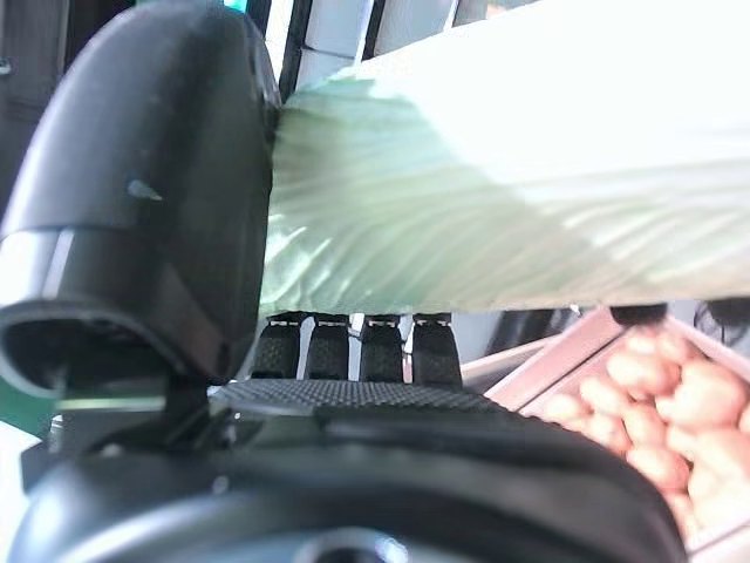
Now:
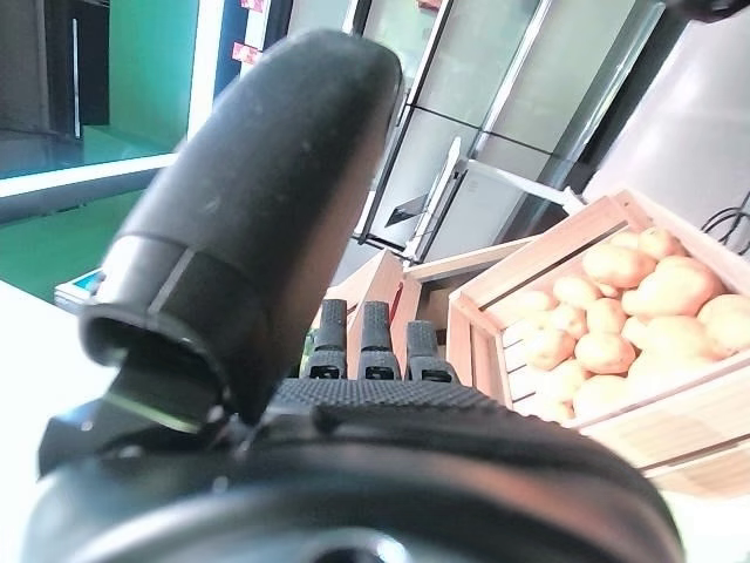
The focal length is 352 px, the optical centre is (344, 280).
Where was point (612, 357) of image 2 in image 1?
[668, 473]
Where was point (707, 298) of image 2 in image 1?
[742, 405]
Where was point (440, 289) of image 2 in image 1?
hidden
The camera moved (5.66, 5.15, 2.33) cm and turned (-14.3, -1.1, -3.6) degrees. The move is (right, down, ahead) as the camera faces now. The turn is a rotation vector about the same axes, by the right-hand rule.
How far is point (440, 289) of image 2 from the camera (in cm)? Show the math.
Same point in image 1: hidden, so can't triangulate
Depth ≈ 82.1 cm
